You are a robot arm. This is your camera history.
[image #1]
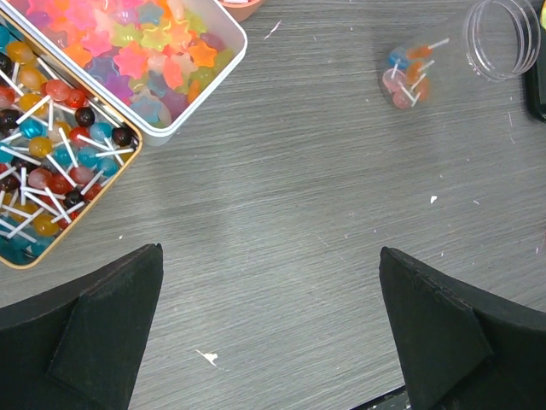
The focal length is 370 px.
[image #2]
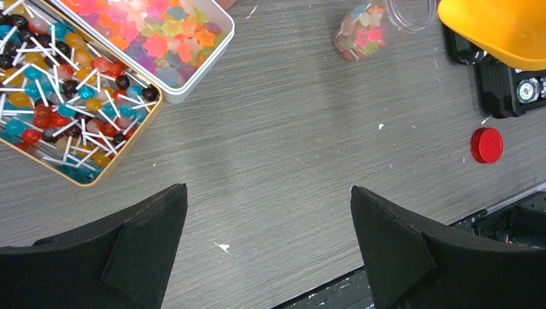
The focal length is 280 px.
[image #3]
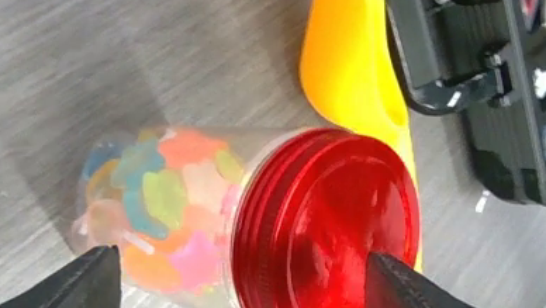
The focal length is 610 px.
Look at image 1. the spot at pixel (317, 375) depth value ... 14.0 in
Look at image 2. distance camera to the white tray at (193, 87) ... 11.5 in
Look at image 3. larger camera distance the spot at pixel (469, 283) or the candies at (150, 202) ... the spot at pixel (469, 283)
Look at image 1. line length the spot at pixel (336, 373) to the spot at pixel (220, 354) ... 4.8 in
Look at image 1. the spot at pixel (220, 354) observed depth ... 12.6 in
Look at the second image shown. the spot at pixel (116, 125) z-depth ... 11.2 in
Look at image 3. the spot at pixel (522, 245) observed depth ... 20.0 in
